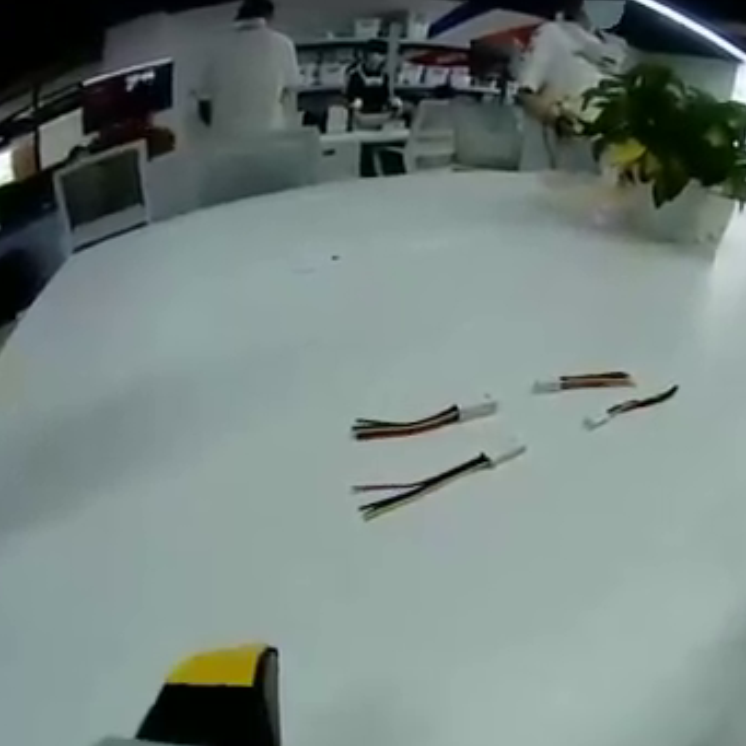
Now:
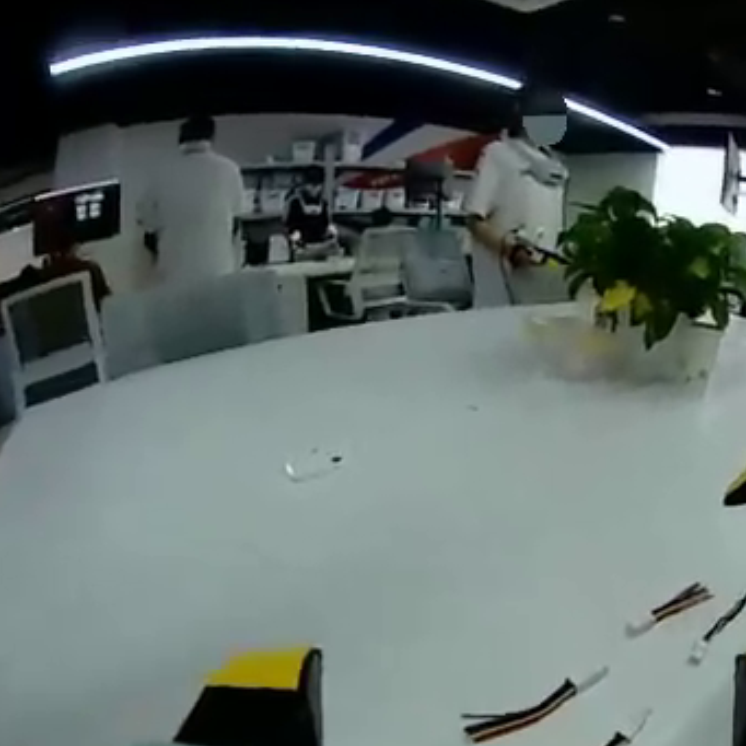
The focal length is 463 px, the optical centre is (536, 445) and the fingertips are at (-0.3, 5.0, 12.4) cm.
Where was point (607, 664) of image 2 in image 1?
[496, 400]
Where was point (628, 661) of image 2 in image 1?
[524, 410]
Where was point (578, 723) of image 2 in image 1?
[451, 442]
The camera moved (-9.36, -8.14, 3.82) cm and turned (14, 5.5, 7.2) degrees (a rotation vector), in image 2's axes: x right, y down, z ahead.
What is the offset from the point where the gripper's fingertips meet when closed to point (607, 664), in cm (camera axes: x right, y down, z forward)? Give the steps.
In image 1: (496, 400)
Lens distortion: noticeable, but triangulation still works here
With the camera's turn undone = (496, 400) rotated by (-14, -5.5, -7.2) degrees = (452, 522)
Disparity in x = 452 - 607 = -155 px
Pixels from centre = 452 - 536 = -84 px
Depth = (focal length · move right - pixels from centre · move ahead) / disparity = (463 · (-9.36) - (-84) · 3.82) / (-155) = (-4333.68 - (-320.88)) / (-155) = -4012.8 / (-155) = 25.9 cm
Right of the camera ≈ 4.3 cm
Down from the camera ≈ 13.4 cm
From the fingertips = (right, down, depth) - fingertips = (4.3, 13.4, 25.9) - (-0.3, 5.0, 12.4) = (4.6, 8.4, 13.5) cm
Would closing now pinch that exact spot? no
